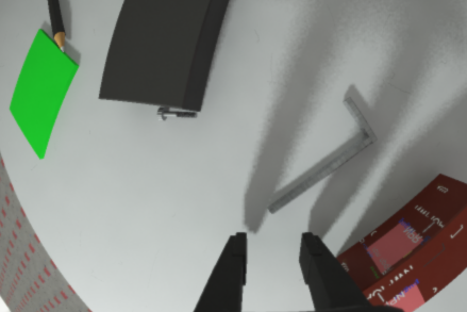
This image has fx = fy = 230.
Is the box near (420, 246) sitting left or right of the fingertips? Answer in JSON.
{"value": "right"}

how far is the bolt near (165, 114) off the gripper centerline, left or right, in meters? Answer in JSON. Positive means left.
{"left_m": 0.054}

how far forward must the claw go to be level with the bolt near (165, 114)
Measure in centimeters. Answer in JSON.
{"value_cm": 0.9}

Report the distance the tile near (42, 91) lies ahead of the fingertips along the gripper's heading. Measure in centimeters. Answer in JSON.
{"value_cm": 2.2}

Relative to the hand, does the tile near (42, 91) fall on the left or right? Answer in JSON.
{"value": "left"}

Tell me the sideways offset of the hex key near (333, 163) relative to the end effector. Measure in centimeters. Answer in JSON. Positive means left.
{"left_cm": -2.8}

